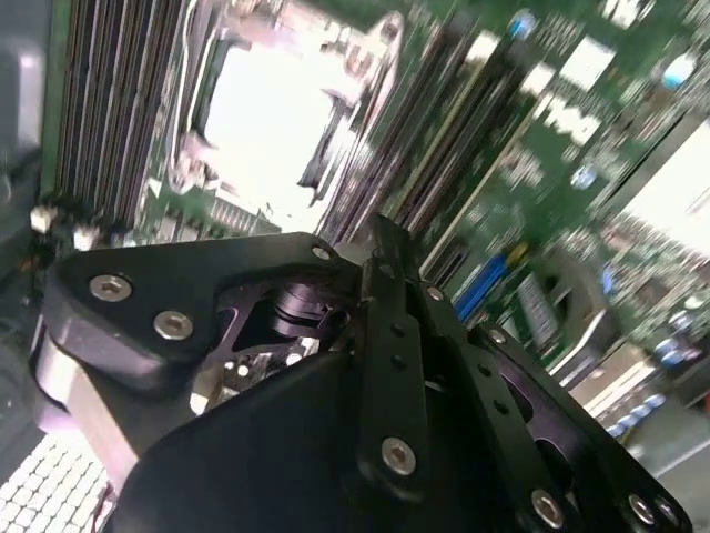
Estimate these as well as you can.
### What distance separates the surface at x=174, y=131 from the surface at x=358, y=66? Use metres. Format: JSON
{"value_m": 0.080}

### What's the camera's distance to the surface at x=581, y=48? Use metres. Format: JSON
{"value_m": 0.150}

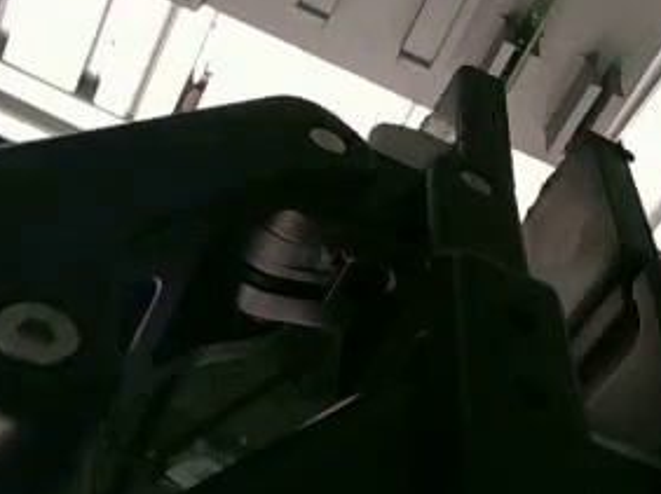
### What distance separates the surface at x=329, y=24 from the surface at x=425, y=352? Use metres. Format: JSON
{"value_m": 0.282}

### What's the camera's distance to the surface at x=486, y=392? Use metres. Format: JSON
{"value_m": 0.082}

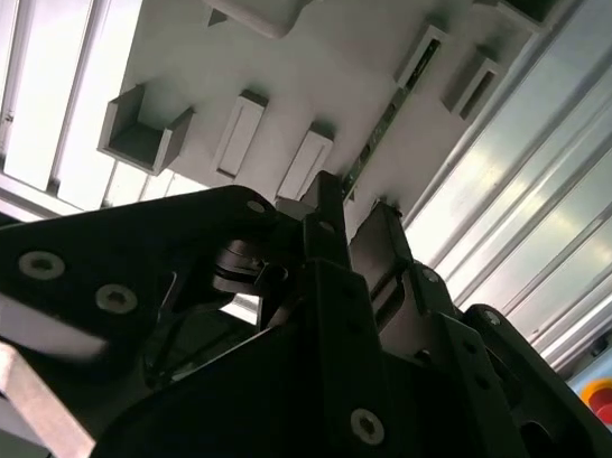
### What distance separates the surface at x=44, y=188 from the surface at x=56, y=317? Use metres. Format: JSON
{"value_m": 0.314}

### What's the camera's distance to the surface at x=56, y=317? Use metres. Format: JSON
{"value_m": 0.066}

